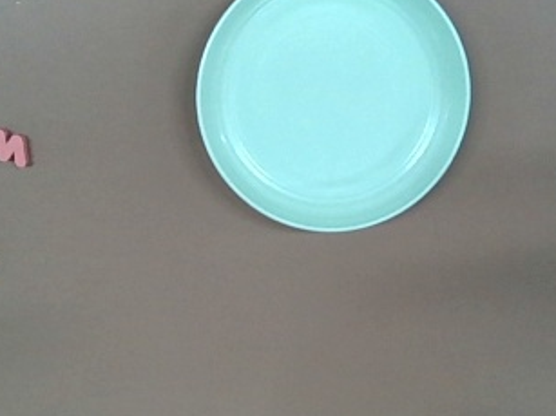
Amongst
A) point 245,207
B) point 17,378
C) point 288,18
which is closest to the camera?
point 288,18

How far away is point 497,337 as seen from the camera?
1.925 ft

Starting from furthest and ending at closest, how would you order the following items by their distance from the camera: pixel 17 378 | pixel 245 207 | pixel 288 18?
pixel 17 378, pixel 245 207, pixel 288 18

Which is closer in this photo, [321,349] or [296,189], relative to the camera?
[296,189]

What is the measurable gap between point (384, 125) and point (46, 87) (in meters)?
0.260

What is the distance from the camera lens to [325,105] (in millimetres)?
532

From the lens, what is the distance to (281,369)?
59.3cm

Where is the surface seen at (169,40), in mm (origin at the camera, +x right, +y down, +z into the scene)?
(-82, -125, 524)

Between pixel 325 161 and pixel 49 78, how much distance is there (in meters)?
0.219

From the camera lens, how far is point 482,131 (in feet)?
1.780

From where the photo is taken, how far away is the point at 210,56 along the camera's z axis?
0.507 metres

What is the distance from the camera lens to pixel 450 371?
23.40 inches

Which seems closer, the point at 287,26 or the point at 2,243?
the point at 287,26

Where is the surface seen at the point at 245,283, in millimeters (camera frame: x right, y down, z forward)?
(-27, 61, 573)

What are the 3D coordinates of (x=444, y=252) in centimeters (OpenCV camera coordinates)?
(13.4, 3.6, 56.7)

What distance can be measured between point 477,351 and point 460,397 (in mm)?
44

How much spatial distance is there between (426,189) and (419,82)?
0.080 m

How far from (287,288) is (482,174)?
0.591ft

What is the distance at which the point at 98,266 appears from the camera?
56.9 centimetres

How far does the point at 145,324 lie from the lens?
0.582 m

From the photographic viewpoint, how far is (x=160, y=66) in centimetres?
52.9

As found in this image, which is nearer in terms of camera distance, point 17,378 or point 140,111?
point 140,111

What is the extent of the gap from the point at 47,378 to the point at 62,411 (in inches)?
1.29
